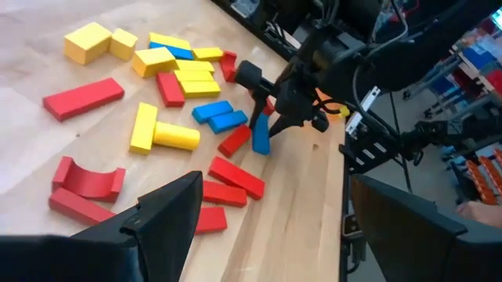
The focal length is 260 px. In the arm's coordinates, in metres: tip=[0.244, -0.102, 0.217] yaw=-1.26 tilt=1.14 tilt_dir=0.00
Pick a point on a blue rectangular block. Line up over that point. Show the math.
Blue rectangular block: at (260, 130)
Going straight down, the gripper lands at: (137, 281)
Offset right in the picture: about 0.143 m
Offset up in the picture: about 0.267 m
Picture right, in the arm's axes = (cos(yaw), sin(yaw)) = (cos(-1.26), sin(-1.26)) = (0.306, -0.952)
Picture up, in the arm's axes = (-sin(yaw), cos(yaw)) = (0.952, 0.306)
Move = offset right * picture right + offset up * picture up = 0.143 * (0.306, -0.952) + 0.267 * (0.952, 0.306) = (0.298, -0.054) m
Target = tip + move = (0.244, -0.102) + (0.298, -0.054) = (0.542, -0.156) m
Length of the move = sqrt(0.298^2 + (-0.054)^2) = 0.303 m
Lined up already (within 0.02 m)? 0.303 >= 0.02, so no
